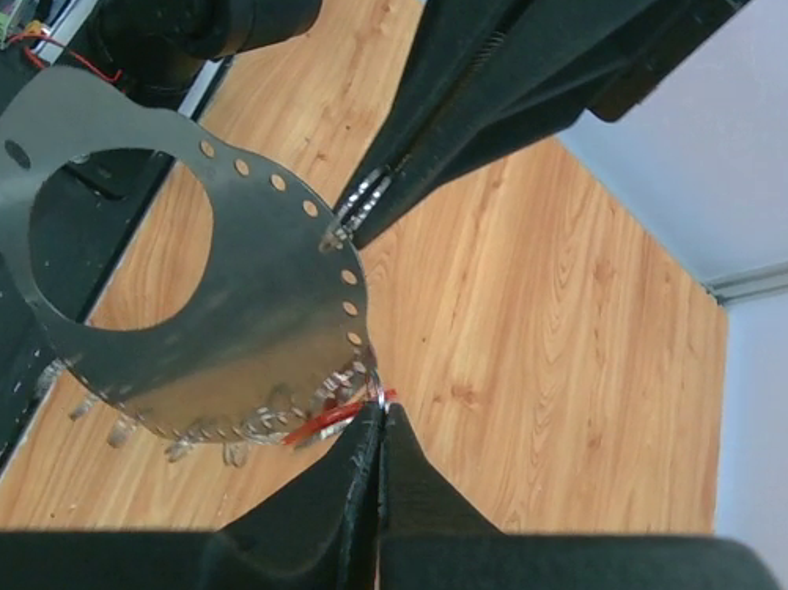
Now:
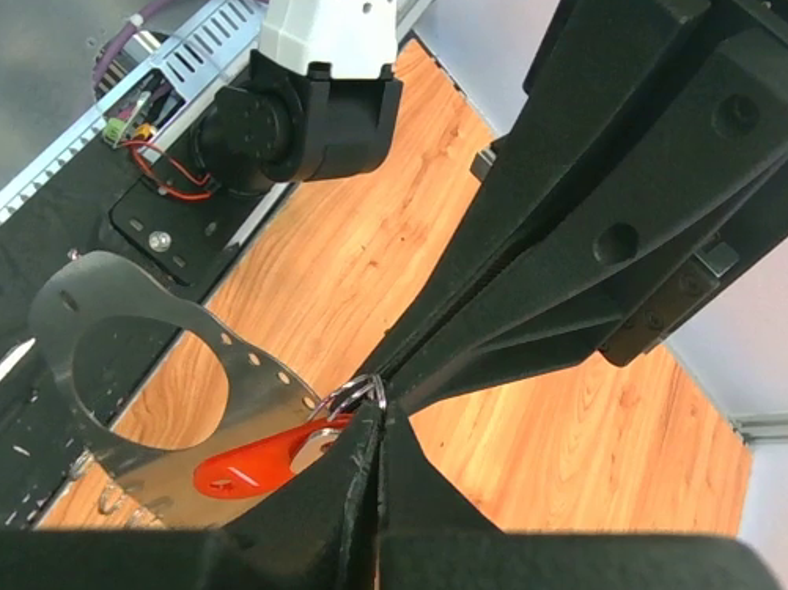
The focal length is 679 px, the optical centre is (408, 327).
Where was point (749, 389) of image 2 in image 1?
[717, 249]
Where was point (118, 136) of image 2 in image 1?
[4, 32]
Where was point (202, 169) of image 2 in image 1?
[110, 64]
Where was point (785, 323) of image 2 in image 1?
[749, 173]
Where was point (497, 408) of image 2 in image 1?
[474, 296]
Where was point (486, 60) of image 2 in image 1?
out of view
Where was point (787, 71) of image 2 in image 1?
out of view
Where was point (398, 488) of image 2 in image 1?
on the gripper
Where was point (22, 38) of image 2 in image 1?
out of view
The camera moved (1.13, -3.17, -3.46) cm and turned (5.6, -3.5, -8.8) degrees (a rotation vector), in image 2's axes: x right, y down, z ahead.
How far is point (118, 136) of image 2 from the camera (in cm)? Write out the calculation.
Match in image 1: (4, 32)
Lens distortion: small
Corrected for the turn = (4, 32) rotated by (-5.6, 3.5, 8.8) degrees = (113, 65)
Shift in y = 65 - 136 = -71 px
Pixels from centre = 65 - 327 = -262 px
Depth = (focal length · move down - pixels from centre · move ahead) / shift = (679 · (-3.17) - (-262) · (-3.46)) / (-71) = (-2152.43 - 906.52) / (-71) = -3058.95 / (-71) = 43.1 cm
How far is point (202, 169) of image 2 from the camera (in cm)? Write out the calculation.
Match in image 1: (110, 64)
Lens distortion: small
Corrected for the turn = (110, 64) rotated by (-5.6, 3.5, 8.8) degrees = (203, 106)
Shift in y = 106 - 169 = -63 px
Pixels from centre = 106 - 327 = -221 px
Depth = (focal length · move down - pixels from centre · move ahead) / shift = (679 · (-3.17) - (-221) · (-3.46)) / (-63) = (-2152.43 - 764.66) / (-63) = -2917.09 / (-63) = 46.3 cm
